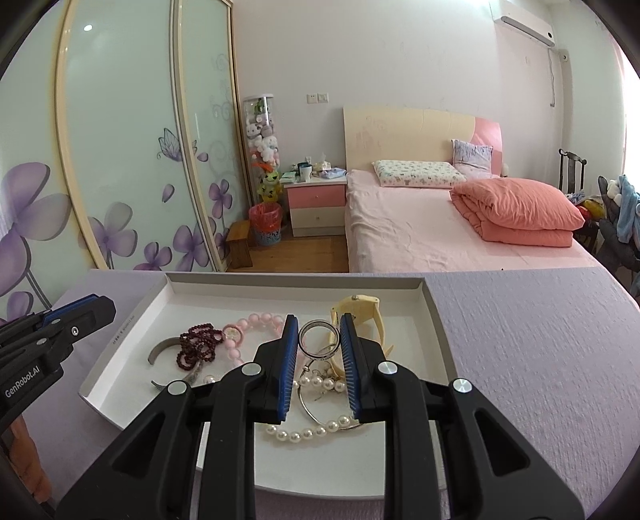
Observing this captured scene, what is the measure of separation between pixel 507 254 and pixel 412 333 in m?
0.96

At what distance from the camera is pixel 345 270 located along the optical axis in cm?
158.6

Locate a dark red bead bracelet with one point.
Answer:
(198, 344)

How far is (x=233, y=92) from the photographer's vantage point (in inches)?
64.73

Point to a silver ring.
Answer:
(318,338)

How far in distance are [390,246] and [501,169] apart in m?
1.82

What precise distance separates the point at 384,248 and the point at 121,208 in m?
1.10

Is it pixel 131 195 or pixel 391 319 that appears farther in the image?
pixel 131 195

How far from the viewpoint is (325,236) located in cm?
198.4

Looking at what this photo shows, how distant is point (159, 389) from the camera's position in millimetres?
173

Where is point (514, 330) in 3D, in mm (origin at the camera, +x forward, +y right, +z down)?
(205, 219, 79)

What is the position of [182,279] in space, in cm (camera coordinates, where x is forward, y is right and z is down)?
(29.1, -18.1, 2.6)

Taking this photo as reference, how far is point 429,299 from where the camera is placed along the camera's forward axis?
227 millimetres

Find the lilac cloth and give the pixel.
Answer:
[540, 360]

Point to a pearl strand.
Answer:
(312, 432)

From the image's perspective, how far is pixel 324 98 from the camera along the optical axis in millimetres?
1714

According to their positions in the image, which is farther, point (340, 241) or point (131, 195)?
point (340, 241)

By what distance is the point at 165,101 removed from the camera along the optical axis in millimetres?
910

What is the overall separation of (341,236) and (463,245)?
3.692 ft

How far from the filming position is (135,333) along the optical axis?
0.22 metres

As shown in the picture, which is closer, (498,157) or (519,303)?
(519,303)

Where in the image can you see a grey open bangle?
(160, 346)
